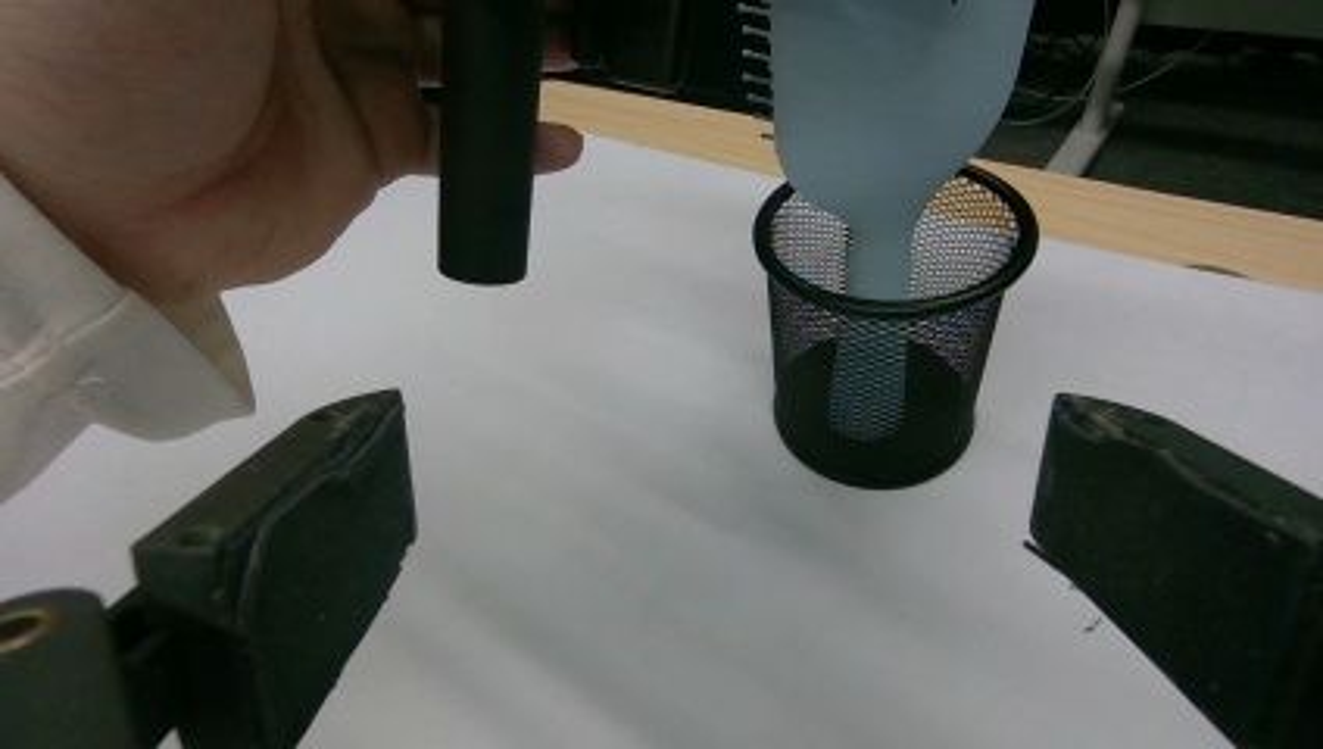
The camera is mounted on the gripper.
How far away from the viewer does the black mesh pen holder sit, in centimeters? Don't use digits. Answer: twenty-four centimetres
